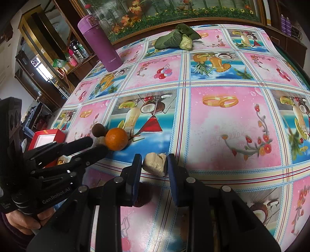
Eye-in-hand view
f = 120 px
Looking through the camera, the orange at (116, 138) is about 15 centimeters away.
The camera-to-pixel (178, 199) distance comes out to 6 centimeters.
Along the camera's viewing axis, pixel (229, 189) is 6 centimeters out.
